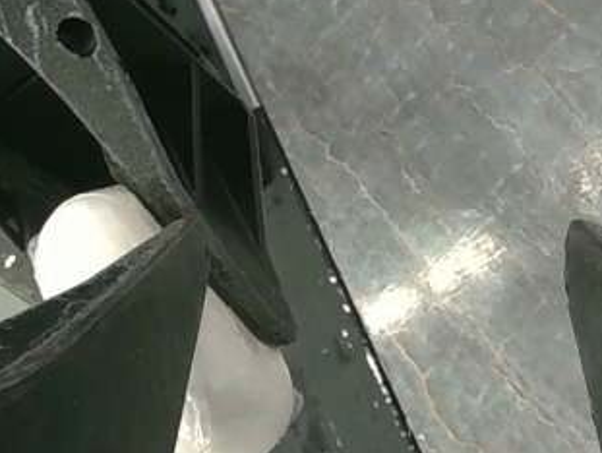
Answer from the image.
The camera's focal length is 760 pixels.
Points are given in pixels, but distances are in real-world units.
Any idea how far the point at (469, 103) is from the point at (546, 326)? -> 12.7 centimetres
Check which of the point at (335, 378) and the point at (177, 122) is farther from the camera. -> the point at (335, 378)
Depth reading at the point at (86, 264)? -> 16.5 centimetres
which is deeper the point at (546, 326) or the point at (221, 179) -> the point at (546, 326)
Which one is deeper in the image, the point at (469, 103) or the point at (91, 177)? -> the point at (469, 103)
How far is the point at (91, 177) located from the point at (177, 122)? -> 3.5 centimetres
